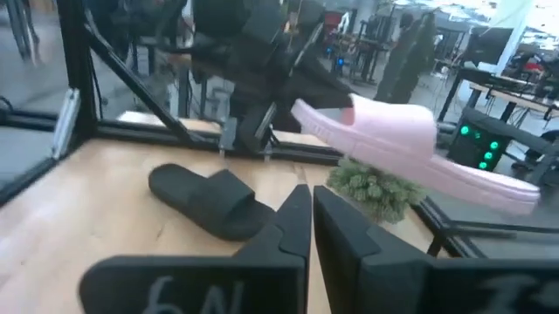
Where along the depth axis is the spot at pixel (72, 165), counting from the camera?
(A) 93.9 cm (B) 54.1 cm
(B) 54.1 cm
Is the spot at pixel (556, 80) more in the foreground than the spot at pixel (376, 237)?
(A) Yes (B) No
(B) No
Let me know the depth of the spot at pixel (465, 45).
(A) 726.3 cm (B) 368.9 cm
(B) 368.9 cm
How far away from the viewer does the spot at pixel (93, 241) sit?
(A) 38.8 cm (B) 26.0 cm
(A) 38.8 cm
